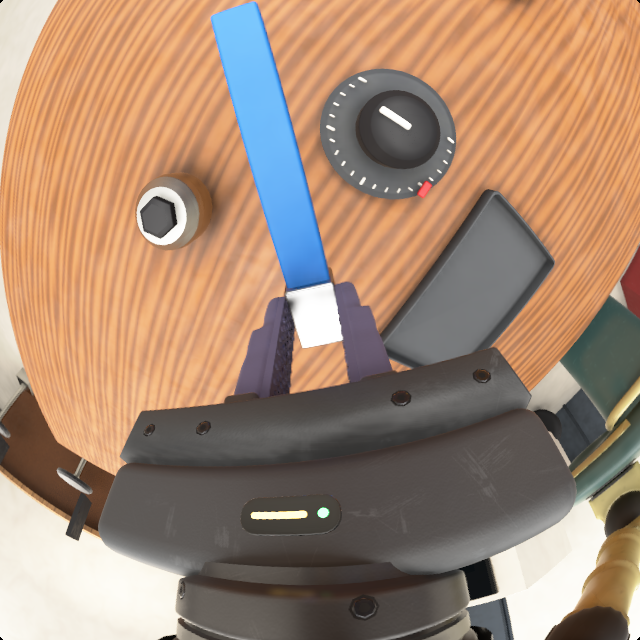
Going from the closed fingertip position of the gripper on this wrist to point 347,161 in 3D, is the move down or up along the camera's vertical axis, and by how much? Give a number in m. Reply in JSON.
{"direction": "up", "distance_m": 0.126}

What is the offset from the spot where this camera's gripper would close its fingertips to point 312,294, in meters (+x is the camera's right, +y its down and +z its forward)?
(-0.001, -0.005, -0.009)

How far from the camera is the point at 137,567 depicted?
183.7cm

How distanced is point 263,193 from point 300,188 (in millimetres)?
18

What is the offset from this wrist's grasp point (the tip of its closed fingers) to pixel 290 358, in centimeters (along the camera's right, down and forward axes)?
(-1.1, 2.7, -2.5)

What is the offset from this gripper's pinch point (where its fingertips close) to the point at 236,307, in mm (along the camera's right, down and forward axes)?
(-89, -5, 137)

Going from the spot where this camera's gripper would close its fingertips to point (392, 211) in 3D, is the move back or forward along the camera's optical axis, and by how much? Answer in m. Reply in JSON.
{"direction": "forward", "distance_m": 0.084}

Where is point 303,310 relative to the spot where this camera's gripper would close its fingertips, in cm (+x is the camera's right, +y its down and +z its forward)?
(-0.6, 0.3, -0.3)

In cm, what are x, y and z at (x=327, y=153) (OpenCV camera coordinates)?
(0.6, -14.2, 20.1)

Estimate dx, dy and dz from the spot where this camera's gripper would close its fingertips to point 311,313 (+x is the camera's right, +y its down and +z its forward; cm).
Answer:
(-0.1, 0.5, -0.2)

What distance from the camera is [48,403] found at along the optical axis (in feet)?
1.380

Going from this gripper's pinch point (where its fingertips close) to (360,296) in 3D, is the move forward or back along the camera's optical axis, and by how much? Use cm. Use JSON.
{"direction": "forward", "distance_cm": 13.3}

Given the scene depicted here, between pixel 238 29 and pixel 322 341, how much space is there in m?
0.179

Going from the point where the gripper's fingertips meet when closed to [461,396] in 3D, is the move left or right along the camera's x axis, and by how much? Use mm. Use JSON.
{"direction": "right", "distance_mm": 35}

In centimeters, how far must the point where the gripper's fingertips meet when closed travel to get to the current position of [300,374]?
20.8

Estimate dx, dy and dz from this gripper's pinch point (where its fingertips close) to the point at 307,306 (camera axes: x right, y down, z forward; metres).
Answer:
(-0.003, 0.001, -0.005)

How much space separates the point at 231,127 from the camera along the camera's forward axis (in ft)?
0.625

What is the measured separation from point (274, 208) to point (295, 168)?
0.072 ft

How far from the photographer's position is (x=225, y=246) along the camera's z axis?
252 mm

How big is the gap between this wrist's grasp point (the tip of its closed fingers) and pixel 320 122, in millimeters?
162
